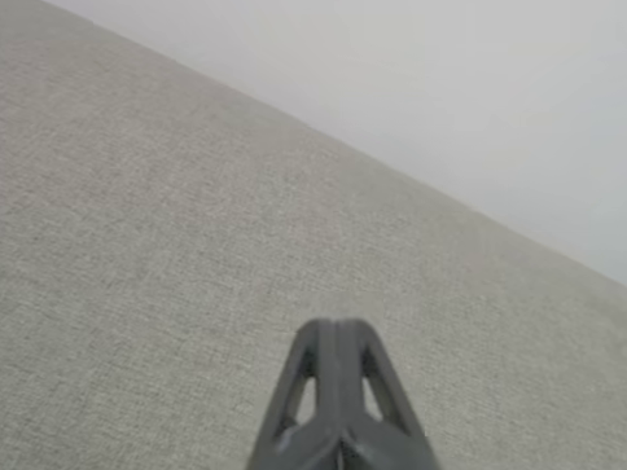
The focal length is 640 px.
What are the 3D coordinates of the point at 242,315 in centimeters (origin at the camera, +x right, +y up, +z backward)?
(-3.1, -3.6, -28.7)

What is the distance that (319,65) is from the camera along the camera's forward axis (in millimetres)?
673

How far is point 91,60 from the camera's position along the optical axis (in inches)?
17.27

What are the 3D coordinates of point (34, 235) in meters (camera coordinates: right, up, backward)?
(-0.119, 0.000, -0.278)

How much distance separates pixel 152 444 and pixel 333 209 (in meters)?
0.208

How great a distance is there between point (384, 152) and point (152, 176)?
0.404 meters

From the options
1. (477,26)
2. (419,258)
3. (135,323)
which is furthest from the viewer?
(477,26)

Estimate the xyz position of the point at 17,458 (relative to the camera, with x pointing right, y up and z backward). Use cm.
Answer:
(-9.3, -7.0, -20.3)

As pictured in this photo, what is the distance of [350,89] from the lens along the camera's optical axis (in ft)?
2.239

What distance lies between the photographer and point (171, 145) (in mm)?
382

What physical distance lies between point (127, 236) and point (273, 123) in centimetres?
20.8

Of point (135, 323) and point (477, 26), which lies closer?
point (135, 323)

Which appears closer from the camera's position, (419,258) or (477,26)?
(419,258)

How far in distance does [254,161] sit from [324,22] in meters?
0.297

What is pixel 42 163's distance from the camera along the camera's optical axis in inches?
12.51

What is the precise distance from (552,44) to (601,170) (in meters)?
0.158

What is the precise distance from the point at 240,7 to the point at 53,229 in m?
0.432

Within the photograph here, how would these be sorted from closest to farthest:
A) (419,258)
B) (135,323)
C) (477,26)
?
(135,323) → (419,258) → (477,26)

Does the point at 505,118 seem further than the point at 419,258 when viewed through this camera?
Yes

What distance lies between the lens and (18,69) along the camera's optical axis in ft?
1.274

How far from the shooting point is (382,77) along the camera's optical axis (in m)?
0.672

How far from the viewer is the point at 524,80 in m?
0.661

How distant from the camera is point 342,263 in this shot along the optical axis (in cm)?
35.1
